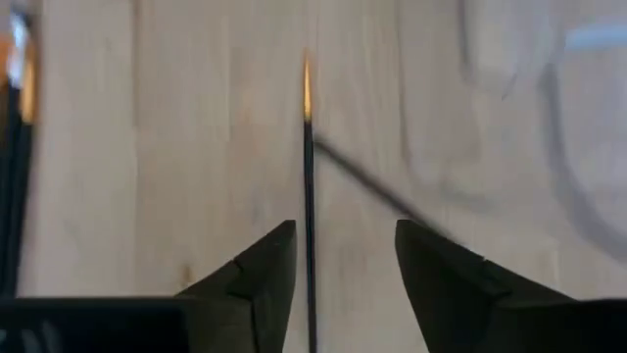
After a 5.8 inches push forward along its pointing axis, is the end effector still shy of the thin dark orange-tipped brush at (309, 176)?
A) No
B) Yes
A) No
Check: the thin dark orange-tipped brush at (309, 176) lies to the left of the end effector?
A) No
B) Yes
B) Yes
